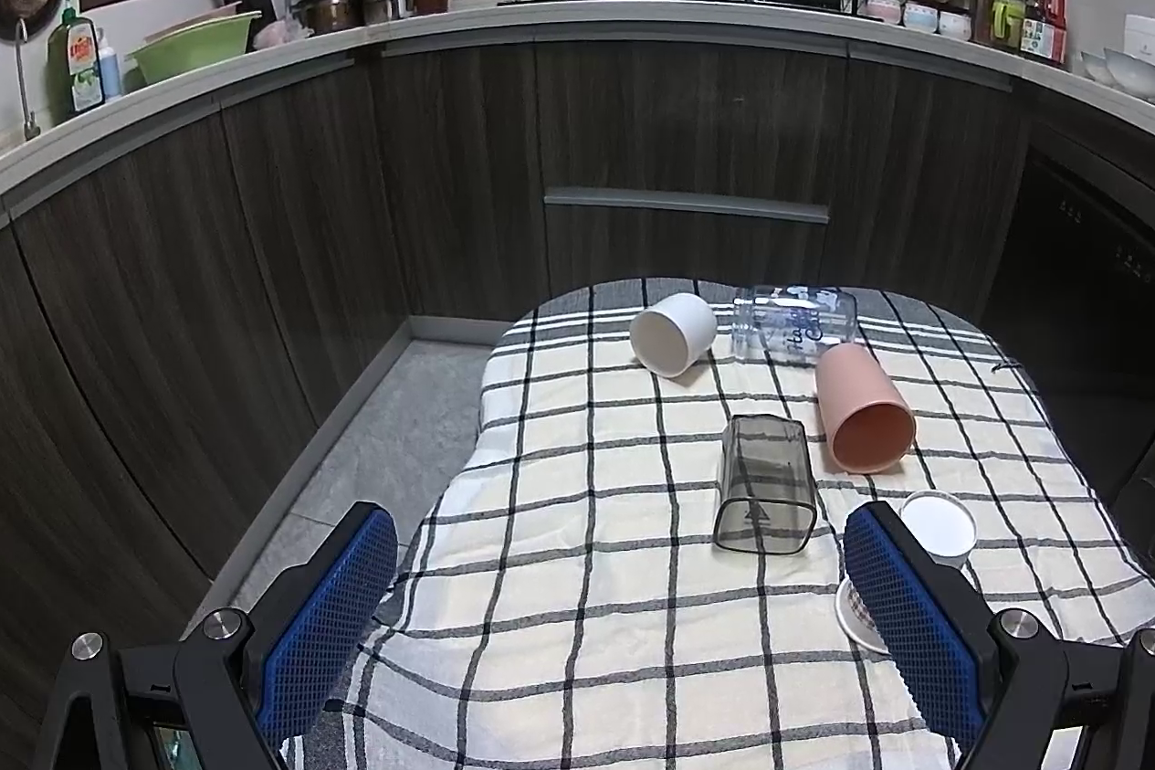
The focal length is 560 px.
the white cup width across ... 9 cm.
farther of the plaid cloth and the white cup ... The white cup.
